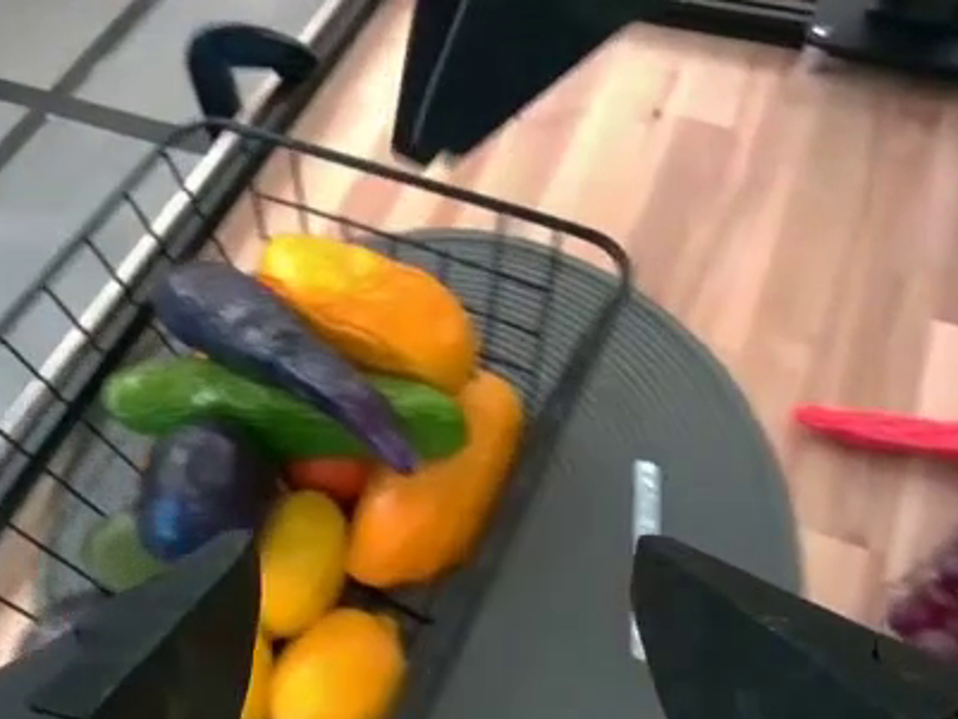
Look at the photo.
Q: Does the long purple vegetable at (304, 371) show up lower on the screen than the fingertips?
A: No
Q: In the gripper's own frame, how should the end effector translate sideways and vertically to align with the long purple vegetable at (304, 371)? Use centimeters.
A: Left by 4.5 centimeters / down by 2.5 centimeters
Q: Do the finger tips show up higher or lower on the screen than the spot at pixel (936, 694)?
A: Higher
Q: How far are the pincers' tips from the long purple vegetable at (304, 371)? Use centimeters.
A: Approx. 20.6 centimeters
